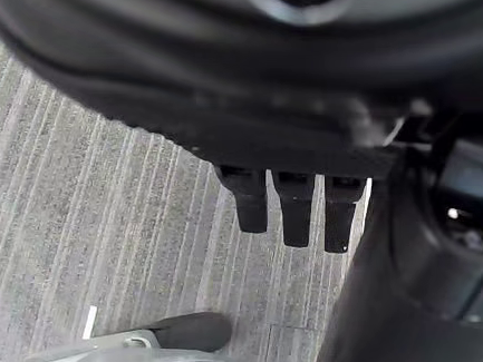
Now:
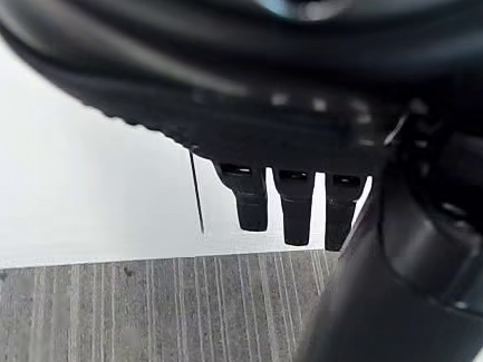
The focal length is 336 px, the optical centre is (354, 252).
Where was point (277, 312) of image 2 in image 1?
hidden
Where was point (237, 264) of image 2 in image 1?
hidden
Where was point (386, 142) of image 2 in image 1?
on the gripper
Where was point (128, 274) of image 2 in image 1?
hidden
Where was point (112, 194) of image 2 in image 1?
out of view
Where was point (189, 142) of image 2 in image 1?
on the gripper
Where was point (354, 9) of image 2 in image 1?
on the gripper
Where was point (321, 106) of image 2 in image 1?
on the gripper
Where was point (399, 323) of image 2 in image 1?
on the gripper
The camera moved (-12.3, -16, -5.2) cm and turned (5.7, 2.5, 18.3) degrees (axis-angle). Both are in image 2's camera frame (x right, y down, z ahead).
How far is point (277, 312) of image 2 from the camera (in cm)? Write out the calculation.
Match in image 1: hidden, so can't triangulate
Depth by eye ≈ 69.8 cm
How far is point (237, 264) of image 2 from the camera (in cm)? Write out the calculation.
Match in image 1: hidden, so can't triangulate
Depth by eye ≈ 70.9 cm
